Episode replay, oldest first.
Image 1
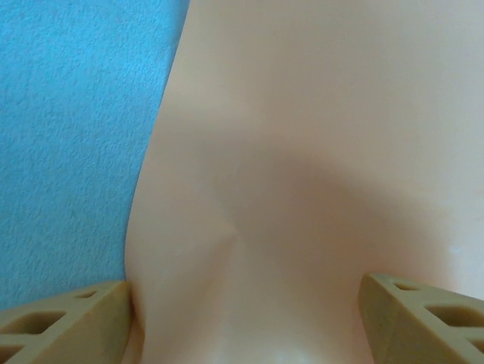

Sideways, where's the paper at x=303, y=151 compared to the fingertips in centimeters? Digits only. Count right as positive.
2.2
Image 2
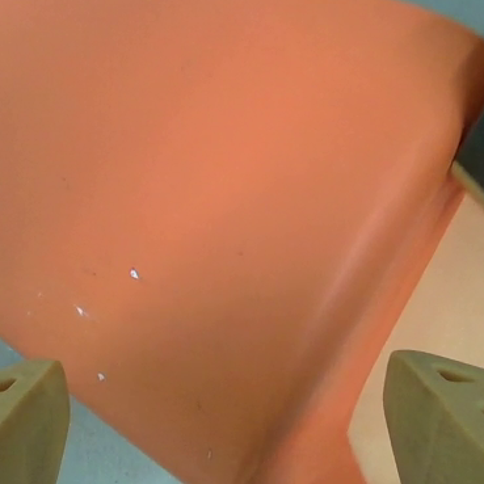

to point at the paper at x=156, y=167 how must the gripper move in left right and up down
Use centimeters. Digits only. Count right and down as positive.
[-1.9, -1.2]
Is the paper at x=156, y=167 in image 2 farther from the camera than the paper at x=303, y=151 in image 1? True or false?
True
